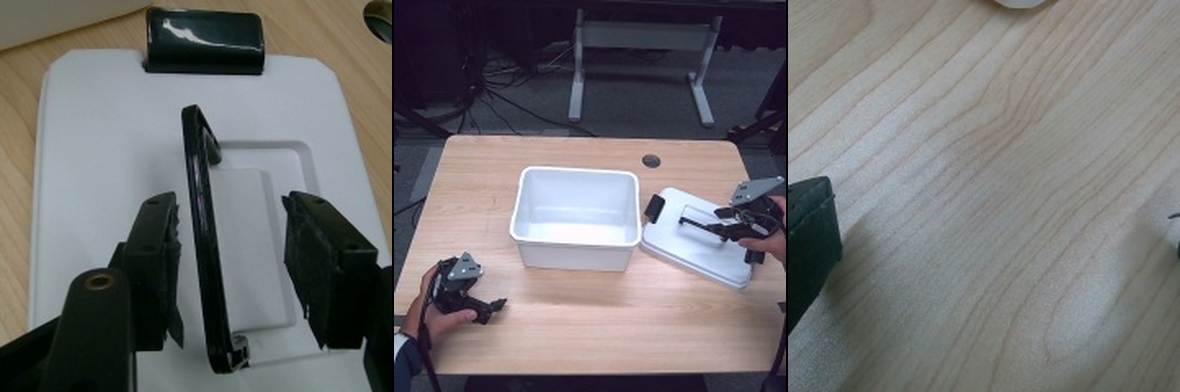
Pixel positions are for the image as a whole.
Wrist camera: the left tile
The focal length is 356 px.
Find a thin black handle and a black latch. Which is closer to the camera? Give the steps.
Thin black handle: pixel (199, 203), depth ≈ 11.3 cm
Black latch: pixel (205, 41), depth ≈ 19.8 cm
Compare the depths: 11.3 < 19.8
Closer to the camera: thin black handle
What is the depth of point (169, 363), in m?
0.149
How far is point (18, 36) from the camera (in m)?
0.210
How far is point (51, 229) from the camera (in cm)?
16.0
